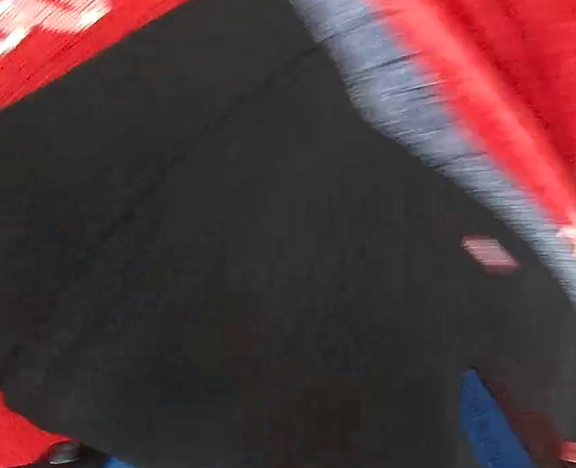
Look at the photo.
Tell me the distance from the viewpoint to the pants at (249, 267). [cm]
=> 11.5 centimeters.
Determine the distance from the spot at (418, 163) to the pants at (249, 267). [cm]
=> 8.3 centimeters.
i need the depth for the spot at (418, 163)
[cm]
=> 15.6 centimeters.
Looking at this photo, what's the depth of the spot at (163, 120)? [cm]
=> 11.2 centimeters.
Say the depth of the spot at (75, 206). [cm]
=> 9.8 centimeters.
From where this photo was taken, how far away is the spot at (136, 296)? [cm]
=> 9.8 centimeters.
quick q: the spot at (373, 136) farther from cam than the spot at (219, 83)? Write 1 for yes and 0 for no.
=> 1
